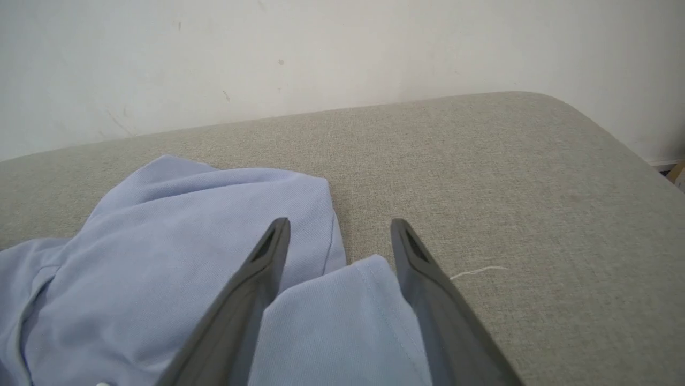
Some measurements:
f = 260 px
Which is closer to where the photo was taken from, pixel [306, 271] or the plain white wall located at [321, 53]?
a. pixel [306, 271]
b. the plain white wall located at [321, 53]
a
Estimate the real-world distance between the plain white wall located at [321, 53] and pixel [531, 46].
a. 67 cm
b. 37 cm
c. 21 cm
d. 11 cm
b
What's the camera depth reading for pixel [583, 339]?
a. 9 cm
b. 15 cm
b
